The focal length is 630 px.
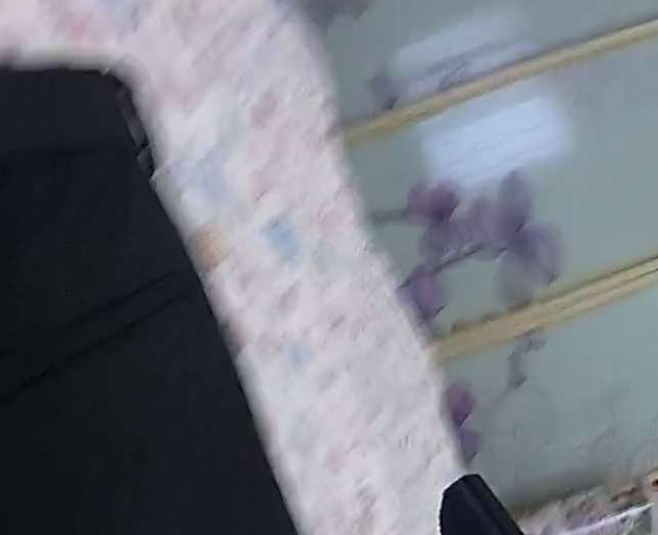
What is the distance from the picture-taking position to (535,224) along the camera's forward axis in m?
2.20

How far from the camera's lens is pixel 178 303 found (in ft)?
0.82

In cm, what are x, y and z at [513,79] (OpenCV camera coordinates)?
(67.9, -67.3, 212.5)

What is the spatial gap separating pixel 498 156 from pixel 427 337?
0.70 m

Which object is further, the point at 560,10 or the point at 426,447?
the point at 560,10

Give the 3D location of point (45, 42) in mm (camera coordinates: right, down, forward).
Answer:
(-130, -110, 263)

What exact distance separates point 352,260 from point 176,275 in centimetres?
72.4

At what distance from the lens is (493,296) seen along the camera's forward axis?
7.398 feet

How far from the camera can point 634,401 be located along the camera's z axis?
88.70 inches

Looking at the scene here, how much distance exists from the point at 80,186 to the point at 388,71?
2.10m

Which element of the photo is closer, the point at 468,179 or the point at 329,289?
the point at 329,289

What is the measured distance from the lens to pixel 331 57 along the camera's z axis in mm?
2195

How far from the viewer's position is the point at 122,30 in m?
0.38

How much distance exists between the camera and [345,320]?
2.501ft

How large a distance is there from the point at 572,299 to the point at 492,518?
230.7 centimetres

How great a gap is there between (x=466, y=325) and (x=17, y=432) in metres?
2.22

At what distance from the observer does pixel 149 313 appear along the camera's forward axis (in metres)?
0.23

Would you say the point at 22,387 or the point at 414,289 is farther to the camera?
the point at 414,289

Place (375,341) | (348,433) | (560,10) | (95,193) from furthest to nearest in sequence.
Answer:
(560,10) > (375,341) > (348,433) > (95,193)

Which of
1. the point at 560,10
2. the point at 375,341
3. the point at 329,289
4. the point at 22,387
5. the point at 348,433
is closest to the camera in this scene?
the point at 22,387

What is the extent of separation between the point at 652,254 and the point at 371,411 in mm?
1783

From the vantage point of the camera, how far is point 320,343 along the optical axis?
61.5 centimetres

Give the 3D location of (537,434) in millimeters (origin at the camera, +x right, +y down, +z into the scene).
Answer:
(835, 627, 2312)
